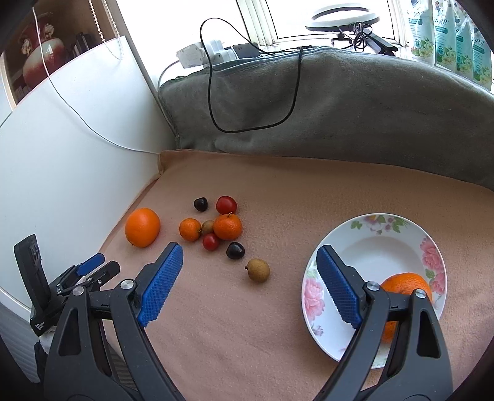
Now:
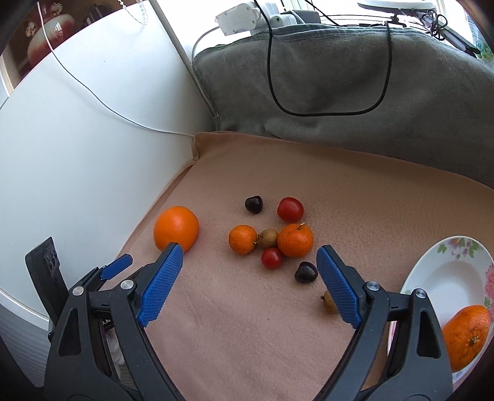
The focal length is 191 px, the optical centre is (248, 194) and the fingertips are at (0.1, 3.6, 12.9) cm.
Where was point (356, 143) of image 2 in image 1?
[281, 150]
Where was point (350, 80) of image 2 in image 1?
[270, 100]
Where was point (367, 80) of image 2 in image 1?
[284, 98]
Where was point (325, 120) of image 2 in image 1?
[256, 134]
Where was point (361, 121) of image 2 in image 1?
[281, 131]
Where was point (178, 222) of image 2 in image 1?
[143, 218]
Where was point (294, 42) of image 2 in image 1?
[225, 76]
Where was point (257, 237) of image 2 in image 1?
[201, 227]
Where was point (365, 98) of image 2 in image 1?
[282, 112]
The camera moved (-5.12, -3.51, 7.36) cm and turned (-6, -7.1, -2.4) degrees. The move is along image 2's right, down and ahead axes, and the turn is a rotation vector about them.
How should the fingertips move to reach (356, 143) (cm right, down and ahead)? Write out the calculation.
Same point in image 1: (281, 150)
Lens distortion: too large to triangulate
Depth by eye ≈ 23.3 cm
Right of the camera ≈ 15.5 cm
Down from the camera ≈ -7.2 cm
From the fingertips = (right, down, depth) - fingertips = (15.5, -7.2, 23.3) - (0.1, 3.6, 12.9) = (15.4, -10.8, 10.4) cm
If I closed now, would that point be between the fingertips? no
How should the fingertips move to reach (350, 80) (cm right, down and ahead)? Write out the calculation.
Same point in image 1: (270, 100)
Lens distortion: too large to triangulate
Depth by eye ≈ 17.8 cm
Right of the camera ≈ 12.6 cm
Down from the camera ≈ -14.1 cm
From the fingertips = (right, down, depth) - fingertips = (12.6, -14.1, 17.8) - (0.1, 3.6, 12.9) = (12.5, -17.7, 4.9) cm
If I closed now, would that point be between the fingertips? no
